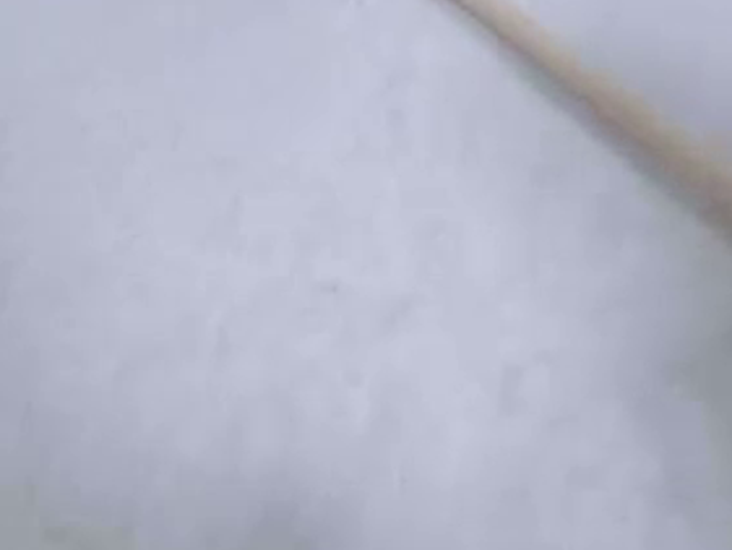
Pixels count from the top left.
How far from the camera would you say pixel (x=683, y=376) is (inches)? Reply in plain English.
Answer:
The estimated depth of pixel (x=683, y=376) from the camera is 7.5 inches.
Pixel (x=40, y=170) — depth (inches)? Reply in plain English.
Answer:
In this image, the depth of pixel (x=40, y=170) is roughly 8.3 inches.
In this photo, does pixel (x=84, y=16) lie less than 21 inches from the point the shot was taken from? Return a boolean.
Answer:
true
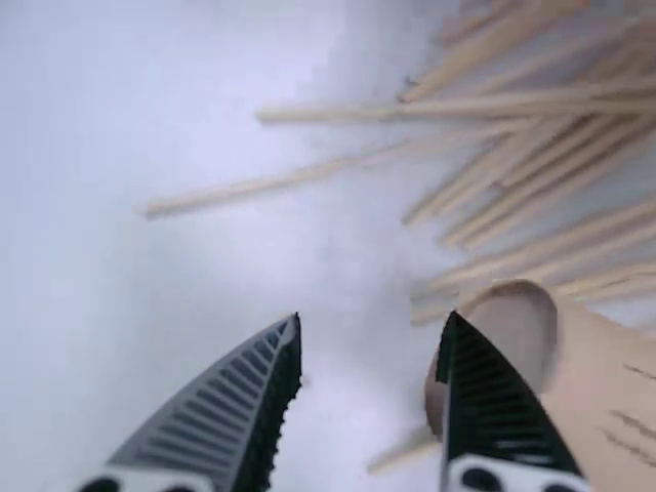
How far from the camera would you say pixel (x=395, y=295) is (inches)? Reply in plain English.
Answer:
The estimated depth of pixel (x=395, y=295) from the camera is 8.0 inches.
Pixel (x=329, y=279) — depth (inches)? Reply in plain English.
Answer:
In this image, the depth of pixel (x=329, y=279) is roughly 8.3 inches.
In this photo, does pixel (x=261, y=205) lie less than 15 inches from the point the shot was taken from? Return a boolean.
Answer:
true
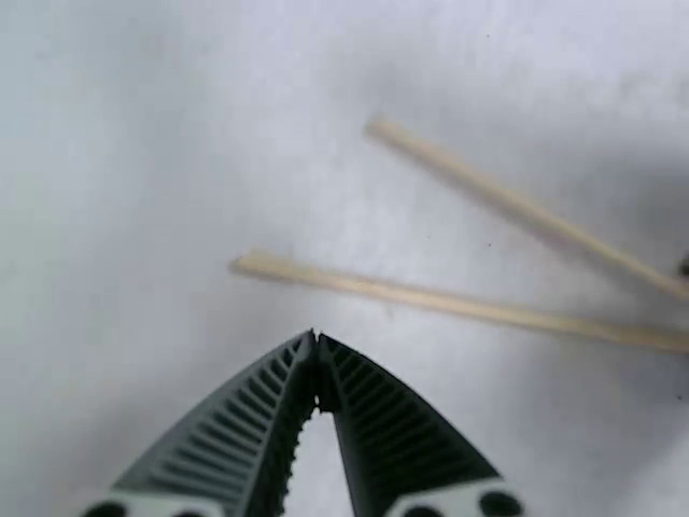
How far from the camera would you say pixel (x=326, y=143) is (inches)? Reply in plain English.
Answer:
The estimated depth of pixel (x=326, y=143) from the camera is 6.5 inches.
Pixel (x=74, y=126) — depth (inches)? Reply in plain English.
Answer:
In this image, the depth of pixel (x=74, y=126) is roughly 6.7 inches.
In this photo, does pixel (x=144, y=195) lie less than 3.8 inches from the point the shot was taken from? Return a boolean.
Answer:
false
